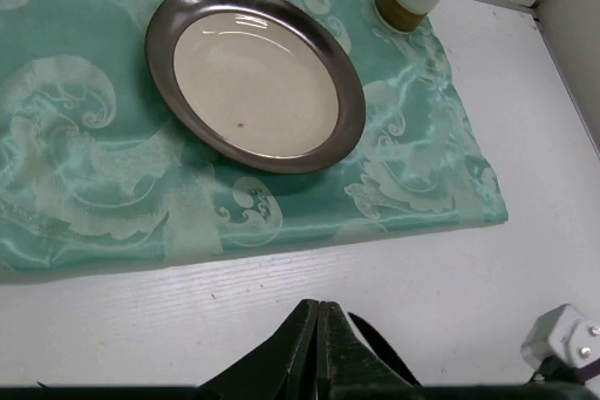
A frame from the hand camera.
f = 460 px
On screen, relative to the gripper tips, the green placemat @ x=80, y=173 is higher.
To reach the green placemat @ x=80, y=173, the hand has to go left.
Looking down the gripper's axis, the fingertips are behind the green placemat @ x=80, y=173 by 19.3 centimetres.
